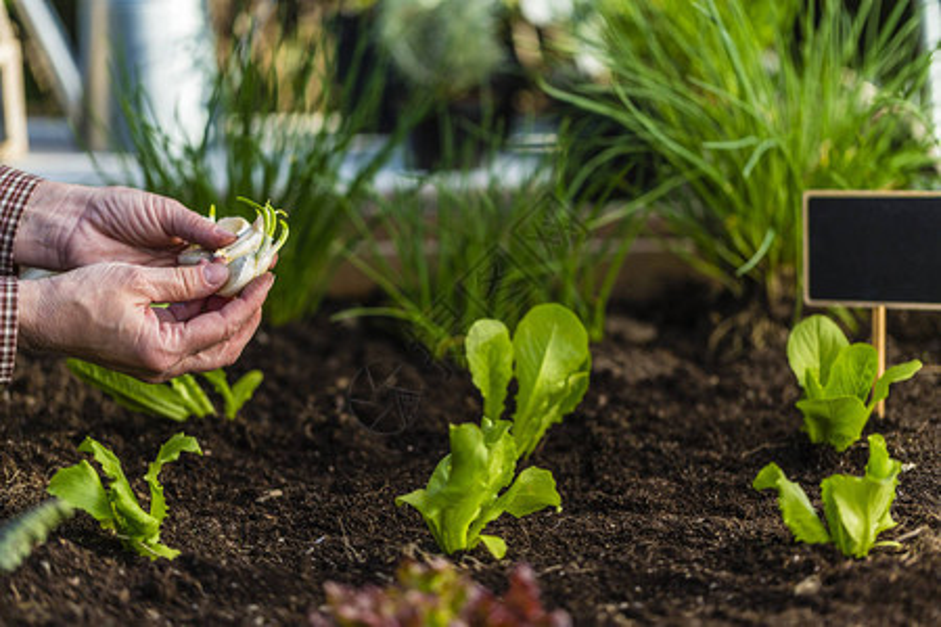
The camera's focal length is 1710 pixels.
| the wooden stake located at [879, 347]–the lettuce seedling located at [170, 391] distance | 53cm |
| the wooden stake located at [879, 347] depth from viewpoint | 126cm |
